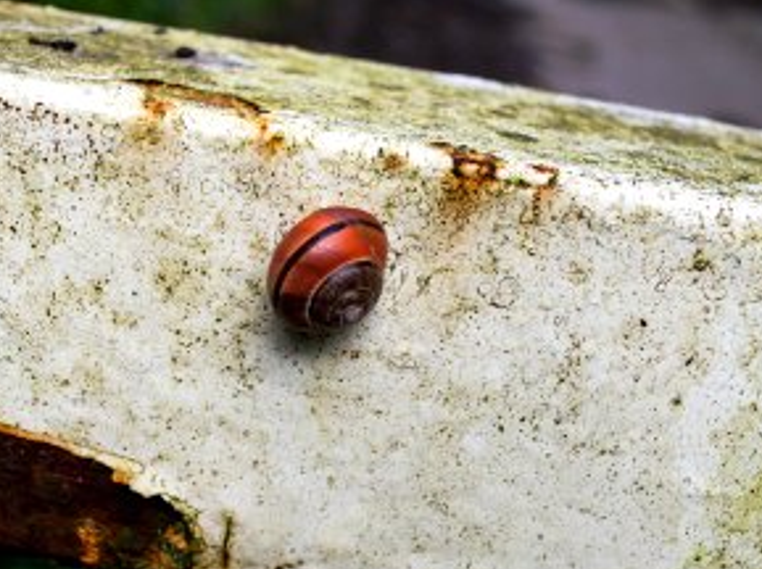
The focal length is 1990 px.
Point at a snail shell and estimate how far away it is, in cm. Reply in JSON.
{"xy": [328, 270], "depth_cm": 30.6}
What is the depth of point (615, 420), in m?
0.330
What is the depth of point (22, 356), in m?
0.327
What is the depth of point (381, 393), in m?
0.328
